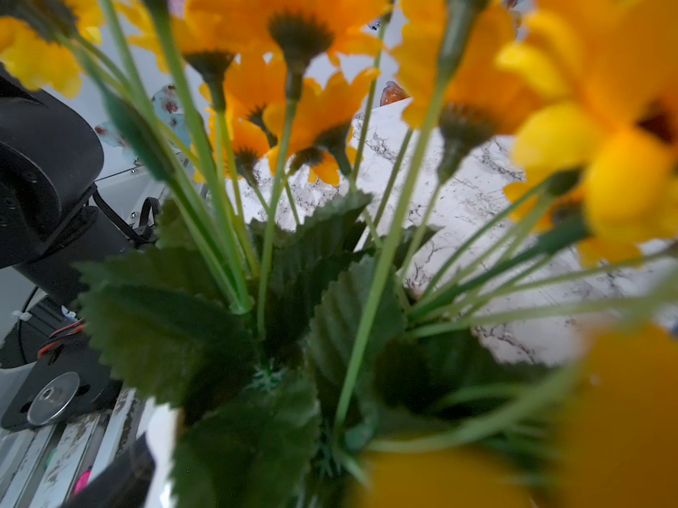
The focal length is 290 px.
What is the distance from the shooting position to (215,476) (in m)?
0.064

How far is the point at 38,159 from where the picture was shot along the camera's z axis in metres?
0.154

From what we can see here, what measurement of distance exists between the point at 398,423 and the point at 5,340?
276 mm

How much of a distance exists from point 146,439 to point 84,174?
0.190 meters

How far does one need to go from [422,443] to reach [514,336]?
0.118m

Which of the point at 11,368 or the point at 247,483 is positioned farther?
the point at 11,368

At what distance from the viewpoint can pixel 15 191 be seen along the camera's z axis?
0.151m

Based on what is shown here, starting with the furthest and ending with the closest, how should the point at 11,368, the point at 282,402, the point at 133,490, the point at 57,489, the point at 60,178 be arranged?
the point at 11,368 → the point at 60,178 → the point at 57,489 → the point at 282,402 → the point at 133,490

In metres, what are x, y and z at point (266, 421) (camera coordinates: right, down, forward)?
(-0.021, 0.045, 0.081)

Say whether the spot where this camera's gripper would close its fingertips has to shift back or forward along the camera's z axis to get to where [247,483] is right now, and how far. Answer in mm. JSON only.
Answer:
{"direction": "back", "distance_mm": 31}

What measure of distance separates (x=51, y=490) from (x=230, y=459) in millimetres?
160

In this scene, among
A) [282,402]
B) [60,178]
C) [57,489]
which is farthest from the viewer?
[60,178]

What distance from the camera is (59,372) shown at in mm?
181

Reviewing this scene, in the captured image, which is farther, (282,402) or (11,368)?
(11,368)

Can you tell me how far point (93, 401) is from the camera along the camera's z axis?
166 millimetres

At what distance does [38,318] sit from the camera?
19.9 cm

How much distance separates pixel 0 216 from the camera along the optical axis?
0.152 meters

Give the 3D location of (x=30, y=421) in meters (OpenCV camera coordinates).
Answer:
(-0.182, 0.092, 0.162)

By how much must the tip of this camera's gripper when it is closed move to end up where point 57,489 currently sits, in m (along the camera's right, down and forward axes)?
(-0.144, 0.064, 0.048)

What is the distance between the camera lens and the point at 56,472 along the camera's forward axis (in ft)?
0.489

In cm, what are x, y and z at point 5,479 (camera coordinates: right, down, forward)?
(-18.4, 11.6, 15.1)

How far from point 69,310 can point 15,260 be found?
0.050m

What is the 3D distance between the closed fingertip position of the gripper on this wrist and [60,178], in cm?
20.0

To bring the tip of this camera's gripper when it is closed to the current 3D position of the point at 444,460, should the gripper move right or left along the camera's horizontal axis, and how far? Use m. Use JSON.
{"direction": "right", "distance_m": 0.025}

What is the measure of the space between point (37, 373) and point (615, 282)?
36.3 cm

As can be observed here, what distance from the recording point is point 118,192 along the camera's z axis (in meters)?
0.409
